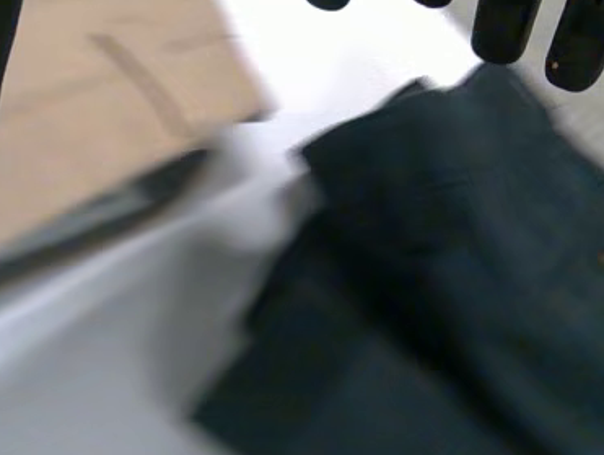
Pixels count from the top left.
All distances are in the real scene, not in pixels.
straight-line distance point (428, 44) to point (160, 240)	37.7 centimetres
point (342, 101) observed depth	39.5 centimetres
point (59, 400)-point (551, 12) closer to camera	point (59, 400)
